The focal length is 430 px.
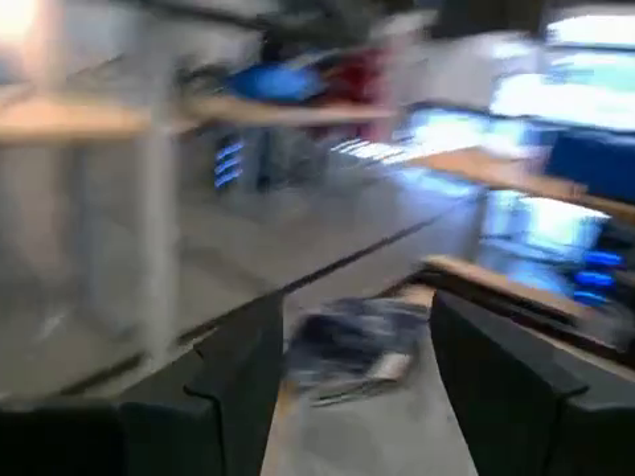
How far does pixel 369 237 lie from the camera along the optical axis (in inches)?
115.54

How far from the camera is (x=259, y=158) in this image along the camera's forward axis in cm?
344.2

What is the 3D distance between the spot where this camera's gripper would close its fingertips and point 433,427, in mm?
393

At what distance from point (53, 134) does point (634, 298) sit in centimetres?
142.0

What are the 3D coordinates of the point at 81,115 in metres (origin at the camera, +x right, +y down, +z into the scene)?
(-0.769, -0.399, 1.397)

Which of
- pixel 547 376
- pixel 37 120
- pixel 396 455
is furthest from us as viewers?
pixel 37 120

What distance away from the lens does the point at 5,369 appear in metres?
1.502

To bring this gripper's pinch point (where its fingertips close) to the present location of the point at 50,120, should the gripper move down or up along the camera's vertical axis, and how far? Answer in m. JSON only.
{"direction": "up", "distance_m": 0.373}

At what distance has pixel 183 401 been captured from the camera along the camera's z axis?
0.184 ft

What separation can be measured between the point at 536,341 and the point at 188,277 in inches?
89.66

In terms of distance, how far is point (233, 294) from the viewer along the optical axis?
2.105 metres

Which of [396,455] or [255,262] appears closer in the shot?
[396,455]

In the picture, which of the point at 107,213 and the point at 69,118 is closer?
the point at 69,118

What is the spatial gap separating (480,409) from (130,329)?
1.911m

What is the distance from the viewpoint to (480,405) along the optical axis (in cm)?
8.0

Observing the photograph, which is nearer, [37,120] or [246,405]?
[246,405]

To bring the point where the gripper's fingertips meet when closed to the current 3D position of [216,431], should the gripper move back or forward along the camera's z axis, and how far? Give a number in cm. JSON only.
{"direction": "back", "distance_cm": 5.3}

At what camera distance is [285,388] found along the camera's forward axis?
50.7 centimetres

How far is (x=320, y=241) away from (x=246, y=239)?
479mm

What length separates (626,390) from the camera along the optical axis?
0.194ft

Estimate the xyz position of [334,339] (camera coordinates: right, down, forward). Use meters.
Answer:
(0.022, 0.135, 0.572)

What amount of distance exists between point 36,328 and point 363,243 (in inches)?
72.35

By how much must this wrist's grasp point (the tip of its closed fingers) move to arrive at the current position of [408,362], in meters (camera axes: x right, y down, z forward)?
(0.100, 0.134, 0.414)

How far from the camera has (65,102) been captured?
5.124 ft

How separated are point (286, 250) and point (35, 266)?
4.350 ft

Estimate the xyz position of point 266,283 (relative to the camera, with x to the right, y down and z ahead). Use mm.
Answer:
(-264, 237, 2231)

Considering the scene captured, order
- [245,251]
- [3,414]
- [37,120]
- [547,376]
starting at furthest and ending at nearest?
[245,251]
[37,120]
[547,376]
[3,414]
